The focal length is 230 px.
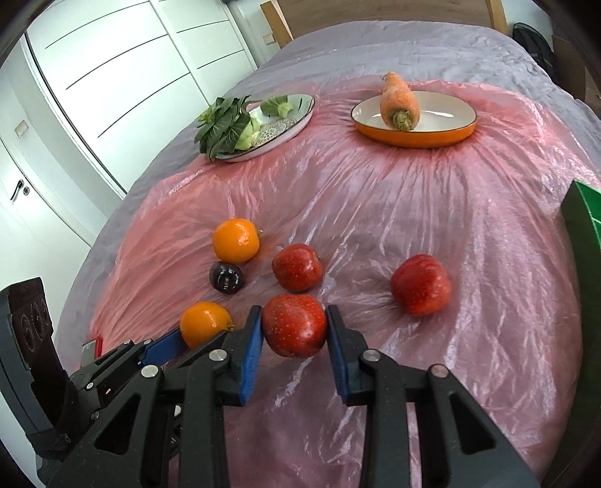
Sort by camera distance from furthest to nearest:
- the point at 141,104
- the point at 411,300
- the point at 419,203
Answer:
the point at 141,104 > the point at 419,203 > the point at 411,300

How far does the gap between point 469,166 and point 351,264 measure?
144mm

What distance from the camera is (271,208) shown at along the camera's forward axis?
0.693ft

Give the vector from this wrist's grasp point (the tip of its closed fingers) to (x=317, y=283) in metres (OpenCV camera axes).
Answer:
(0.015, -0.016, 0.021)

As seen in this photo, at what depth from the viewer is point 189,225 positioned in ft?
0.769

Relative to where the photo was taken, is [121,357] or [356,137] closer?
[121,357]

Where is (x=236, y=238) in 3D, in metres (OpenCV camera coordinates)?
(-0.045, -0.010, 0.181)

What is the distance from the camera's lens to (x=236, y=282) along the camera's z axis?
172 mm

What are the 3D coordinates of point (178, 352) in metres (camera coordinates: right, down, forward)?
(-0.086, 0.076, 0.147)

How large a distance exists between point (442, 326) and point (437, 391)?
5.8 centimetres

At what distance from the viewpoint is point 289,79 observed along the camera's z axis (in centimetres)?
49.7

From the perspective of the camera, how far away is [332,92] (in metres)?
0.323

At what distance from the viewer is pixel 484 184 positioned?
0.133 metres

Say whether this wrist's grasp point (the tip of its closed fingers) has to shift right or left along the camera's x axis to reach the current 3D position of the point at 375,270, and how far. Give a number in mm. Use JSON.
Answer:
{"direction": "right", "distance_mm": 51}

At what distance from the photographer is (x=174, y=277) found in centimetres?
20.0

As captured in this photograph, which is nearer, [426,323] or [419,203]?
[426,323]

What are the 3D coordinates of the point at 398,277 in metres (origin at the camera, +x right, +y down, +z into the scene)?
(0.056, 0.014, 0.113)

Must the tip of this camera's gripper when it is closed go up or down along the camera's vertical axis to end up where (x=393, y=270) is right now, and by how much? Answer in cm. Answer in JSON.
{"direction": "up", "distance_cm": 2.5}

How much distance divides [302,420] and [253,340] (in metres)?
0.059

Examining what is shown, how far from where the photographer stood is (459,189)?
0.141m

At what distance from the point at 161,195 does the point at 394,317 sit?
1.060 ft

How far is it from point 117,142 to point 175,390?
102.0 cm

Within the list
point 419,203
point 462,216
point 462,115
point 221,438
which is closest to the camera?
point 221,438

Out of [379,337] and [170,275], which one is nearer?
[379,337]

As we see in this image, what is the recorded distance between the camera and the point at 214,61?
38.32 inches

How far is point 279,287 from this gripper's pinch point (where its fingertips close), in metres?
0.037

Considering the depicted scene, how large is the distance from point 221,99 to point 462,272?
15.39 inches
